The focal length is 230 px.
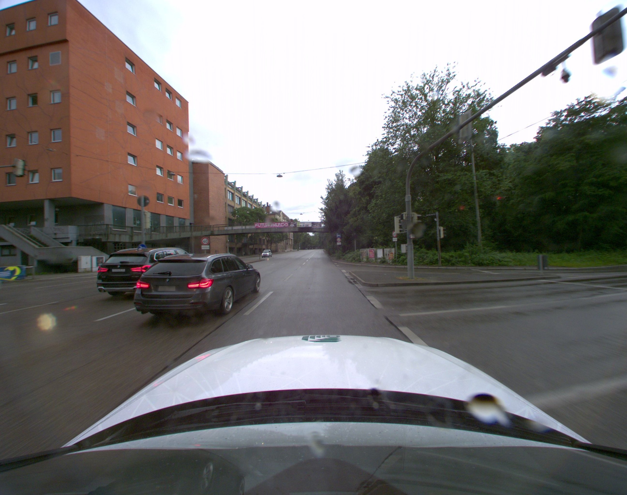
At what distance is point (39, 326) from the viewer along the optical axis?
4.96 meters

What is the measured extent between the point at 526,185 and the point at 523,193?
2.13 metres

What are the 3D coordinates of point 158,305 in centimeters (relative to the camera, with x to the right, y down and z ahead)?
(-285, 106, 419)

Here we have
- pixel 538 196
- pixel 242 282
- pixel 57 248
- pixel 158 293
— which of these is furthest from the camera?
pixel 538 196

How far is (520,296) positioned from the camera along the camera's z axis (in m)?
7.64

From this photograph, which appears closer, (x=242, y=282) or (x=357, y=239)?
(x=242, y=282)

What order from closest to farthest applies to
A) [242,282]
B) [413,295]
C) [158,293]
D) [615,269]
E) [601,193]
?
[158,293], [242,282], [413,295], [615,269], [601,193]

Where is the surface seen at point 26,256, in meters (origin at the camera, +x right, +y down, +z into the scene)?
(-27.43, 0.92, 22.05)

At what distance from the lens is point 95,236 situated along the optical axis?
77.5 ft

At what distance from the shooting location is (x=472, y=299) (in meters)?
7.13

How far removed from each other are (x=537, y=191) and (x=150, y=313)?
44.4 m

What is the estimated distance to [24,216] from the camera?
28048 millimetres

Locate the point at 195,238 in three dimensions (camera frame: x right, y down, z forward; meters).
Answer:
(-23.81, -1.51, 45.76)

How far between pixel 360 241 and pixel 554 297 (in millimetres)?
22763

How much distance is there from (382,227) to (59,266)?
33668mm

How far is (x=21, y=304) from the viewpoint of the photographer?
23.2 feet

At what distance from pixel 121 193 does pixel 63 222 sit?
6.75m

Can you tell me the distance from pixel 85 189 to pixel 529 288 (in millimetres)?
36977

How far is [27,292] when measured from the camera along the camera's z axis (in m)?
9.45

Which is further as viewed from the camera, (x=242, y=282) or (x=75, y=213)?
(x=75, y=213)

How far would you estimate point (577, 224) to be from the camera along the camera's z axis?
81.7 ft

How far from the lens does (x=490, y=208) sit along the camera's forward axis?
81.6 ft

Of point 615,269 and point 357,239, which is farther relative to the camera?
point 357,239
